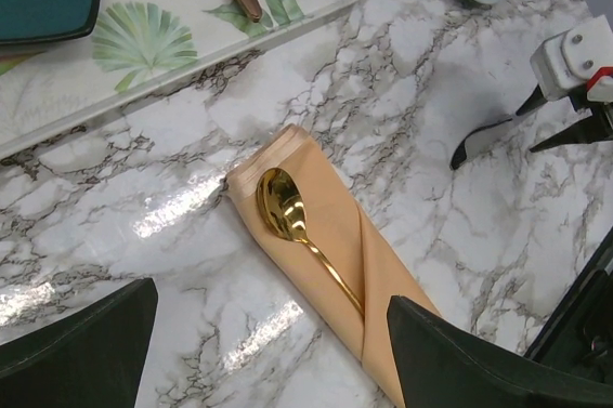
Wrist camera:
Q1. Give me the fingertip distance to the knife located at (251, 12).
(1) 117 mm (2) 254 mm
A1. (2)

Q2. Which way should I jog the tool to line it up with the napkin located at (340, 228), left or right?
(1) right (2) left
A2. (1)

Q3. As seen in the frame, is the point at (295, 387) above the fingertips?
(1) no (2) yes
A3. (1)

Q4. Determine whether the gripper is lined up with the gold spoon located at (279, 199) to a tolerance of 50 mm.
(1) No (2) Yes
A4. (1)

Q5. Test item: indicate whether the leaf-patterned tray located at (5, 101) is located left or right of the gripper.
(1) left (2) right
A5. (1)

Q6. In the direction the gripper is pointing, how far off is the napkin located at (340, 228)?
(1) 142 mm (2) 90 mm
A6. (1)

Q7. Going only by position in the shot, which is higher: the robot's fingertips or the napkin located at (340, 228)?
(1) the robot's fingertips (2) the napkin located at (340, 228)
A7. (2)

